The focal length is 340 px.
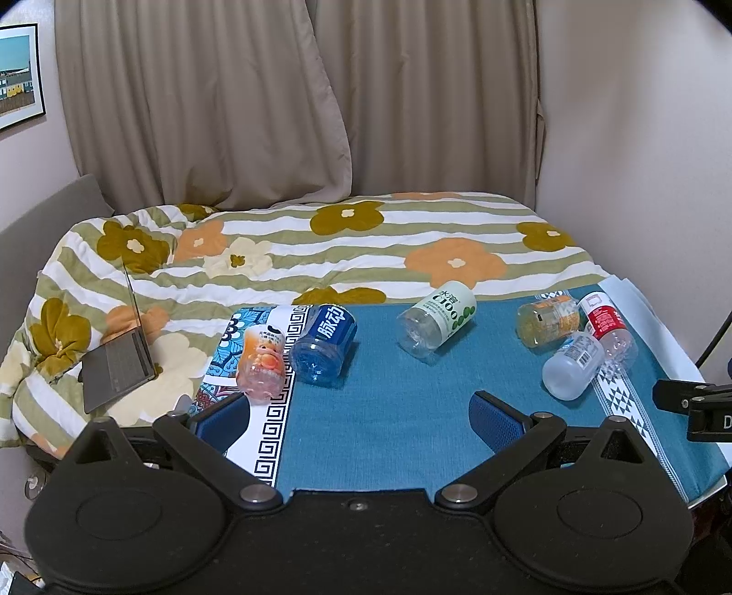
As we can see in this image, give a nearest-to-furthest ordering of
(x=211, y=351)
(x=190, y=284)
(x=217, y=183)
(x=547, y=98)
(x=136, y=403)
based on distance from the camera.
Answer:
(x=136, y=403) < (x=211, y=351) < (x=190, y=284) < (x=547, y=98) < (x=217, y=183)

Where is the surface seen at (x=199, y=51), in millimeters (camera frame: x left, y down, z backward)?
(682, -1131, -998)

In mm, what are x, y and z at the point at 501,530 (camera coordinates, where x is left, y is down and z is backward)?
(-25, 38, -48)

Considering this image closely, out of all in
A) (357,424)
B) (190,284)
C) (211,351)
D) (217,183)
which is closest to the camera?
(357,424)

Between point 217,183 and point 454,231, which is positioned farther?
point 217,183

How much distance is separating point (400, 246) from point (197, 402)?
31.40 inches

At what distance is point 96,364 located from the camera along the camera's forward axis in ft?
2.36

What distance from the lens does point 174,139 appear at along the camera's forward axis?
4.066 ft

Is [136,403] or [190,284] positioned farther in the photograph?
[190,284]

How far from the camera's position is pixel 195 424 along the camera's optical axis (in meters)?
0.10

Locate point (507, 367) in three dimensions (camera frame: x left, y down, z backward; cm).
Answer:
(-19.4, 6.5, -41.6)

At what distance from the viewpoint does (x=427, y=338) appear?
16.86 inches

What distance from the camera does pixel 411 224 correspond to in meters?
1.14

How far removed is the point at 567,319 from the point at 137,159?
1734mm

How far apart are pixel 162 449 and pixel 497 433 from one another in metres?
0.11

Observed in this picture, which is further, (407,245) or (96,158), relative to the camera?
(96,158)

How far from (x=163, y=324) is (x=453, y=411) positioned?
84.1 cm

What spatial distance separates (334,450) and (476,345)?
23.7 cm

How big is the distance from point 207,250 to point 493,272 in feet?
3.22

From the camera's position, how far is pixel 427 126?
4.294 ft

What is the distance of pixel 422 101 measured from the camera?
4.065ft

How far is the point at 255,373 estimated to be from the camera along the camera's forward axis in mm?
372

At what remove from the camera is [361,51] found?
1.08 m
